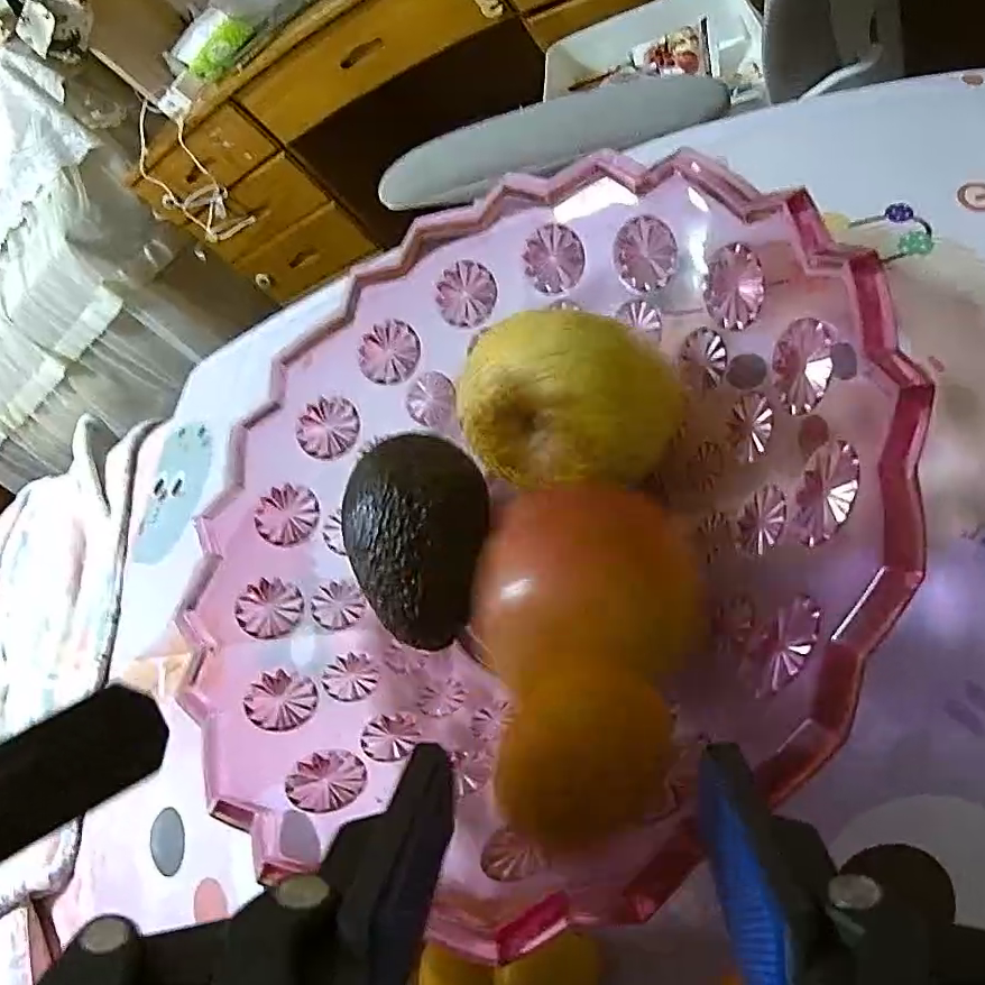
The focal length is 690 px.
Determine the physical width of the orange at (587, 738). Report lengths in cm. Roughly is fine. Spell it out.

four centimetres

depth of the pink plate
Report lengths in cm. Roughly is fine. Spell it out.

nineteen centimetres

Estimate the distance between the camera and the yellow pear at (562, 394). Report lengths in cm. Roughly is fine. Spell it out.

twenty-one centimetres

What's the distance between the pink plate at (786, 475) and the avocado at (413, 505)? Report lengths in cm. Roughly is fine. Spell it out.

twelve centimetres

